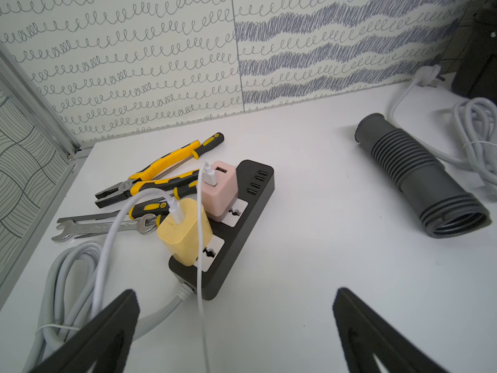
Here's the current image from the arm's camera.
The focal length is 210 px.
The arm's lateral step to align the jaws with the black ribbed hose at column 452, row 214 is 19.4 cm right.
Of the black power strip and the plug at column 220, row 193, the one closer to the gripper's fingertips is the plug.
The remaining forward travel before the fingers are even with the black ribbed hose is 9.2 cm.
